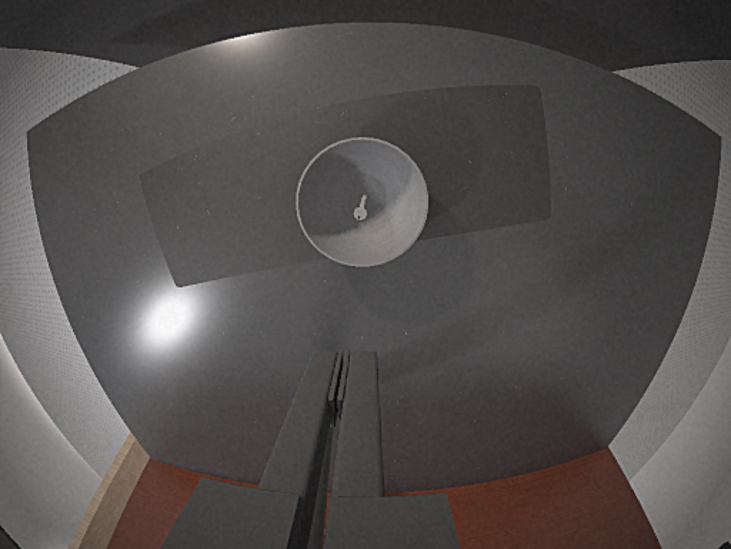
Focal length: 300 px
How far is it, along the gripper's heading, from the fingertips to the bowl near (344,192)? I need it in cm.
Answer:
34 centimetres
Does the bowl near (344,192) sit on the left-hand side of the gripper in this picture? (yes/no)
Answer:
yes
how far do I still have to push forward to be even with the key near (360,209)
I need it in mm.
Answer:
341 millimetres
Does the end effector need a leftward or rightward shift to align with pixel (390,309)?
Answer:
right
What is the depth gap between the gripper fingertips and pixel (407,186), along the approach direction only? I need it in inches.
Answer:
12 inches
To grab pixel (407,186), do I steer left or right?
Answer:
right
